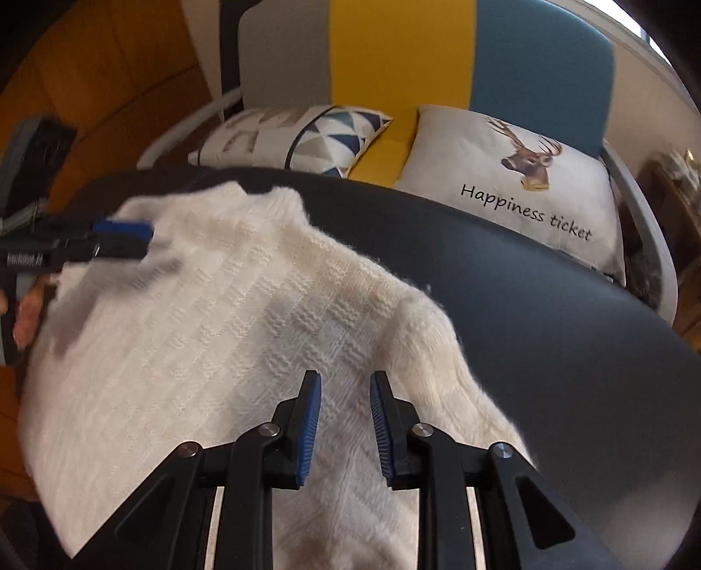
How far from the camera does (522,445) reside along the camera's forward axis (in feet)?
0.411

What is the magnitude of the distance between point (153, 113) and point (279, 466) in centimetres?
142.5

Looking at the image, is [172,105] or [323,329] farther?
[172,105]

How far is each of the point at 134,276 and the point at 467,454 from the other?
30.2 centimetres

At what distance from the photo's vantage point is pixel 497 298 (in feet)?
0.596

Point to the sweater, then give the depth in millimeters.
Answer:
[219,329], 176 millimeters

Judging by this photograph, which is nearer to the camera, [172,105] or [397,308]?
[397,308]

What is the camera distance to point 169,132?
56.7 centimetres

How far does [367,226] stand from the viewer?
0.230m

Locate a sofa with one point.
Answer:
(394, 48)

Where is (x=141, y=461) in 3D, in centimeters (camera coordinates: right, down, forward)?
(-14.8, 11.5, 12.8)

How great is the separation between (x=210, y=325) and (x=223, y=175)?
25.1 cm

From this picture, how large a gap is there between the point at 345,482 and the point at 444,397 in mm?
72

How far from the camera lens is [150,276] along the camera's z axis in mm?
209

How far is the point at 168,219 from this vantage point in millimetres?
245

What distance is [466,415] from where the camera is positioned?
0.431 ft

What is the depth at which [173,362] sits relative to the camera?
0.166m

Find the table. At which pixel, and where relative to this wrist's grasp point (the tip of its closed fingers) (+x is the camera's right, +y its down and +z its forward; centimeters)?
(548, 316), offset (16.1, -2.7, 3.9)

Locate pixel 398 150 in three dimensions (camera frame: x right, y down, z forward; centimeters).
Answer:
(14.1, -40.0, 60.8)

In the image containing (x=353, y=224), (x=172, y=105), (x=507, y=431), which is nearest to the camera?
(x=507, y=431)
